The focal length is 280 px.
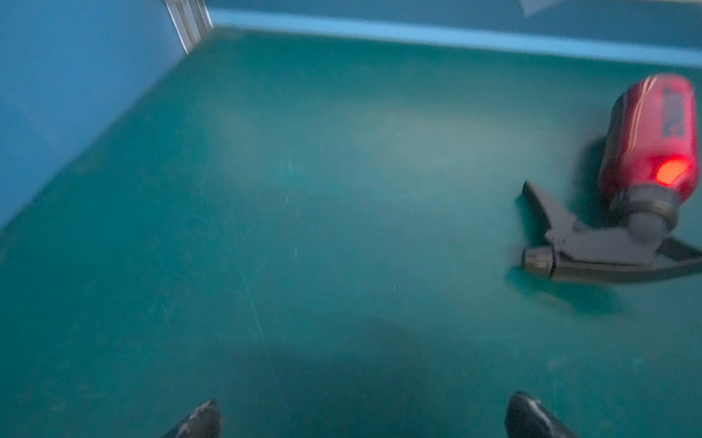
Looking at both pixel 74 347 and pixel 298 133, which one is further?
pixel 298 133

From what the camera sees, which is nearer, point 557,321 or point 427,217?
point 557,321

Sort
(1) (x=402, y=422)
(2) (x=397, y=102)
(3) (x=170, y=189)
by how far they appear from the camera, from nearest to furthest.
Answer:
(1) (x=402, y=422), (3) (x=170, y=189), (2) (x=397, y=102)

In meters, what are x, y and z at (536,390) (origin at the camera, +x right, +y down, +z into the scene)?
(0.090, 0.078, 0.129)

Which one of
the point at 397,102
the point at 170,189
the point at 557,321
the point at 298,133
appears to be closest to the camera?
the point at 557,321

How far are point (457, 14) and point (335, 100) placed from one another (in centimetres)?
18.2

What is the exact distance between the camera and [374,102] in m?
0.280

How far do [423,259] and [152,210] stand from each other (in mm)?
186

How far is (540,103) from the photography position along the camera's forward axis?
27.7 cm

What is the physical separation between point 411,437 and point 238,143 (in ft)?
0.750

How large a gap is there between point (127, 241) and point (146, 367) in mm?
83

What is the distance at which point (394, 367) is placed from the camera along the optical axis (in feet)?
0.453

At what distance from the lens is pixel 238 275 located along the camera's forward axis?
0.564 ft

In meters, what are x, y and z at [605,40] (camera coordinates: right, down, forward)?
(0.287, -0.188, 0.320)

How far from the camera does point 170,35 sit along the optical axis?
37.1 centimetres

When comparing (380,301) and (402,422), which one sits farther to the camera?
(380,301)

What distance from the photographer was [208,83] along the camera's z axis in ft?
1.001

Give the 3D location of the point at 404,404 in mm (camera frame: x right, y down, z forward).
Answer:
(25, 82, 128)

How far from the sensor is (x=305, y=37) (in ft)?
1.203

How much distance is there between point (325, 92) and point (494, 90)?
172 millimetres

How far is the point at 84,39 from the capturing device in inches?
11.39

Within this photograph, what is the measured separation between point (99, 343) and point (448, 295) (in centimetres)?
18.8

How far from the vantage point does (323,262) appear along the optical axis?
17.5cm
